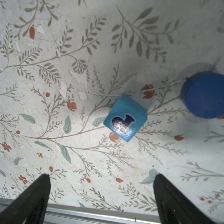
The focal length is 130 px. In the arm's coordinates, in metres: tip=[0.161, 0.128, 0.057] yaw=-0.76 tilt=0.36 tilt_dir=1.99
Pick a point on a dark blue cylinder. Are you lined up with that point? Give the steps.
Dark blue cylinder: at (209, 94)
Where the gripper would land: (115, 142)
Gap right in the image: about 0.068 m
Gap up in the image: about 0.059 m
Image right, in the arm's axes = (cos(yaw), sin(yaw)) = (cos(-0.76), sin(-0.76)) = (0.725, -0.689)
Image up, in the arm's axes = (-sin(yaw), cos(yaw)) = (0.689, 0.725)
Move = gap right * image right + gap up * image up = 0.068 * (0.725, -0.689) + 0.059 * (0.689, 0.725) = (0.090, -0.004) m
Goal = tip + move = (0.161, 0.128) + (0.090, -0.004) = (0.251, 0.124) m
Distance to move = sqrt(0.090^2 + (-0.004)^2) = 0.090 m
Lined up (within 0.02 m)? 0.090 >= 0.02, so no
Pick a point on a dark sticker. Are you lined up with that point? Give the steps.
Dark sticker: at (126, 121)
Where the gripper would land: (115, 142)
Gap right in the image: about 0.013 m
Gap up in the image: about 0.034 m
Image right, in the arm's axes = (cos(yaw), sin(yaw)) = (cos(-0.76), sin(-0.76)) = (0.725, -0.689)
Image up, in the arm's axes = (-sin(yaw), cos(yaw)) = (0.689, 0.725)
Move = gap right * image right + gap up * image up = 0.013 * (0.725, -0.689) + 0.034 * (0.689, 0.725) = (0.033, 0.016) m
Goal = tip + move = (0.161, 0.128) + (0.033, 0.016) = (0.194, 0.144) m
Distance to move = sqrt(0.033^2 + 0.016^2) = 0.037 m
Lined up (within 0.02 m)? 0.037 >= 0.02, so no
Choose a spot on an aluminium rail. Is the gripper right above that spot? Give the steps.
Aluminium rail: at (84, 211)
Where the gripper would land: (115, 142)
Gap right in the image: about -0.046 m
Gap up in the image: about -0.129 m
Image right, in the arm's axes = (cos(yaw), sin(yaw)) = (cos(-0.76), sin(-0.76)) = (0.725, -0.689)
Image up, in the arm's axes = (-sin(yaw), cos(yaw)) = (0.689, 0.725)
Move = gap right * image right + gap up * image up = -0.046 * (0.725, -0.689) + (-0.129) * (0.689, 0.725) = (-0.122, -0.062) m
Goal = tip + move = (0.161, 0.128) + (-0.122, -0.062) = (0.039, 0.066) m
Distance to move = sqrt((-0.122)^2 + (-0.062)^2) = 0.137 m
Lined up (within 0.02 m)? 0.137 >= 0.02, so no
